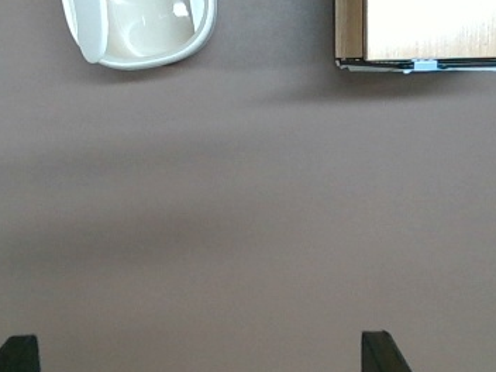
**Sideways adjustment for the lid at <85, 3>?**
My estimate is 12.2 cm to the left.

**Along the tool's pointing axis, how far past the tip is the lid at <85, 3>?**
32.0 cm along the approach axis.

